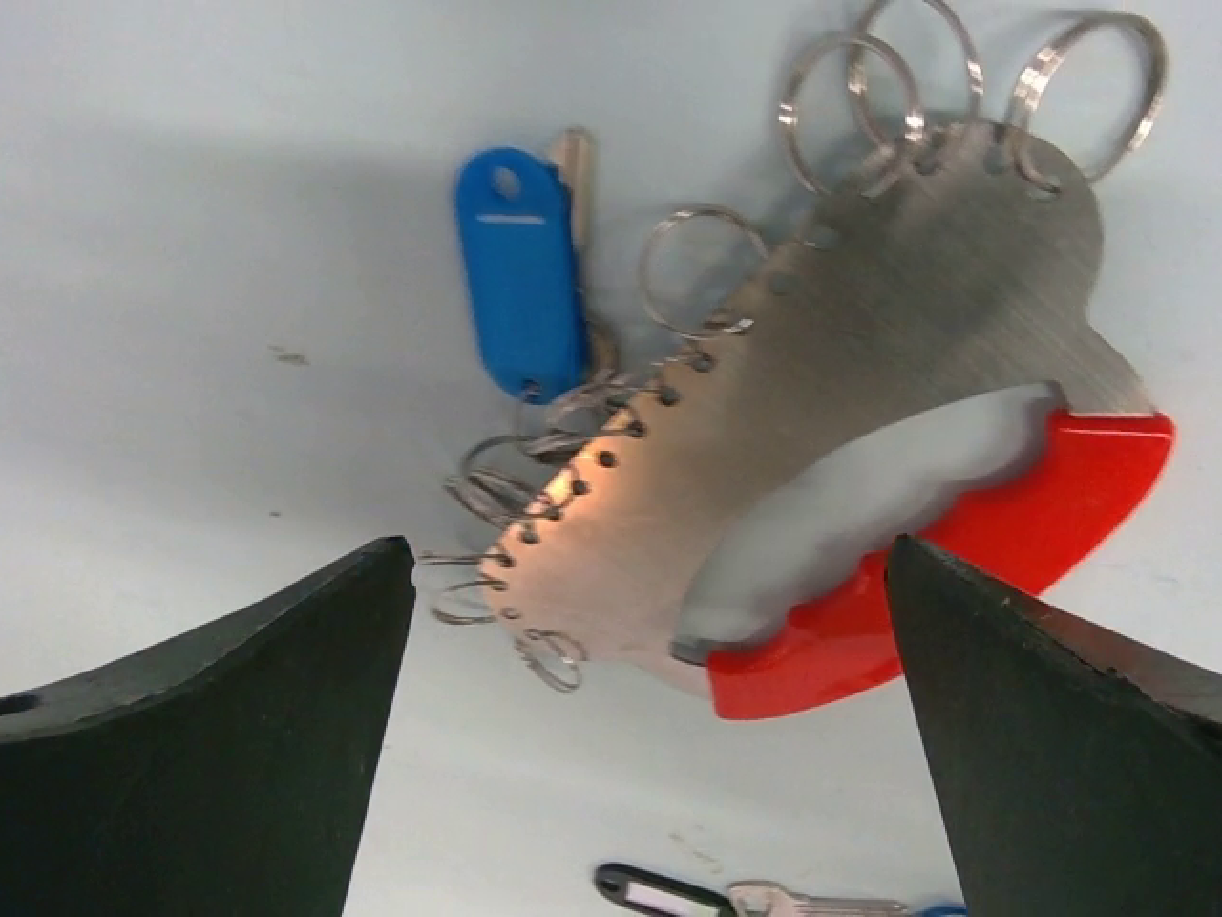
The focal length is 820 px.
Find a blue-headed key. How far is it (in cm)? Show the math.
Position in the image: (520, 258)
Endpoints: (506, 148), (538, 404)
Size in the image = sqrt((538 - 506)^2 + (404 - 148)^2) = 258 px
Real size ≈ 4.8 cm
Distance from the camera = focal length * real size / size in the image = 820 * 4.8 / 258 = 15.3 cm
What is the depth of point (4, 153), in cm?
16.8
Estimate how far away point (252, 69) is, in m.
0.145
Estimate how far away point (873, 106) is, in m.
0.124
